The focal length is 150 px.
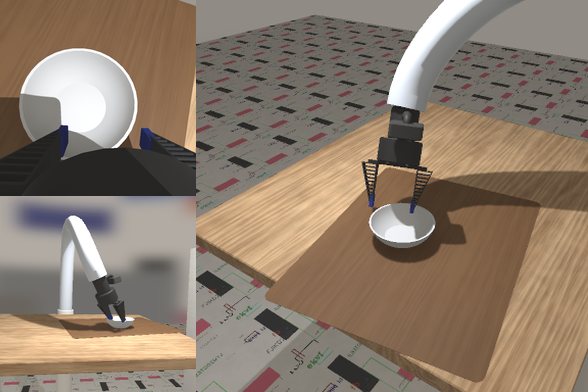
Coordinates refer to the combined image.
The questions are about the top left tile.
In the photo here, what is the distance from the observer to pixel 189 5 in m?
0.244

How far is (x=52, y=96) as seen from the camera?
16.8cm

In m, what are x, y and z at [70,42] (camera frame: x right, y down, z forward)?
(-0.037, -0.076, 0.200)

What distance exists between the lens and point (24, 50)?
0.620 feet

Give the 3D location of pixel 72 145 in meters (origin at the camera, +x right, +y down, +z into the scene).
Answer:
(-0.026, 0.048, 0.146)

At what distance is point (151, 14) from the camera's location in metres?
0.230

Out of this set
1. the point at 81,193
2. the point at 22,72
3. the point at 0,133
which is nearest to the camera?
the point at 81,193

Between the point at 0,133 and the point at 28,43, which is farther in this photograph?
the point at 28,43

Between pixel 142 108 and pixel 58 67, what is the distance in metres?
0.112

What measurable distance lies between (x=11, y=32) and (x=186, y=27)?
0.835 ft

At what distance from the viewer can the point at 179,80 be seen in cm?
20.2

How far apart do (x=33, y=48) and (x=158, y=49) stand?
172 millimetres

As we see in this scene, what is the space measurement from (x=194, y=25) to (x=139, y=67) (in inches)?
4.81

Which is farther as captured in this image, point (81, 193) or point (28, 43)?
point (28, 43)

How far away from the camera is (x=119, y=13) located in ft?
0.734

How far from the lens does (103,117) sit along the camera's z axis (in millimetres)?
171

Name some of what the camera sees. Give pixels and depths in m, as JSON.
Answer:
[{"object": "bowl", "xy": [79, 100], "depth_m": 0.174}]

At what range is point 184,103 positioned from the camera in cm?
19.2
